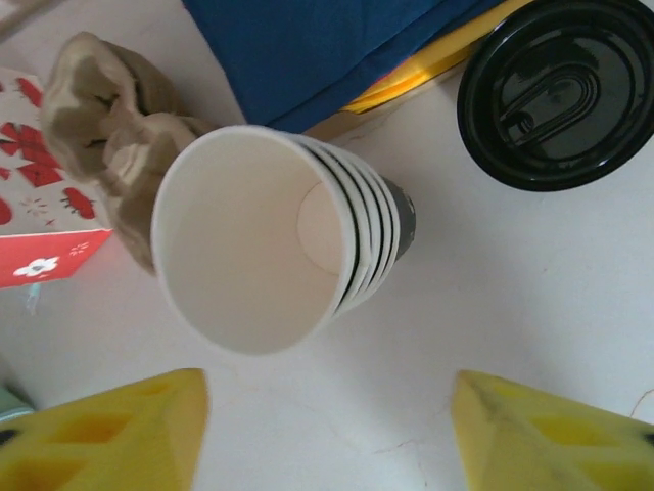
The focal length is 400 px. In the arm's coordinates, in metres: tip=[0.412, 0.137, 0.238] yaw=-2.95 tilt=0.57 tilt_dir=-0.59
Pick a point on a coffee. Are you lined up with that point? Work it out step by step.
Coffee: pixel (557, 92)
Spot straight below the gripper: (453, 272)
Gap right in the image ≈ 0.056 m
Gap up in the image ≈ 0.103 m
Image right, in the arm's axes = (cos(yaw), sin(yaw)) = (cos(-2.95), sin(-2.95)) = (-0.982, -0.190)
Image up, in the arm's axes = (-sin(yaw), cos(yaw)) = (0.190, -0.982)
Move = gap right × image right + gap up × image up = 0.056 × (-0.982, -0.190) + 0.103 × (0.190, -0.982) = (-0.035, -0.112) m
New position = tip + move = (0.412, 0.137) + (-0.035, -0.112) = (0.377, 0.025) m
Distance to move = √((-0.035)² + (-0.112)²) = 0.117 m
Lined up (within 0.02 m)? 0.117 ≥ 0.02, so no
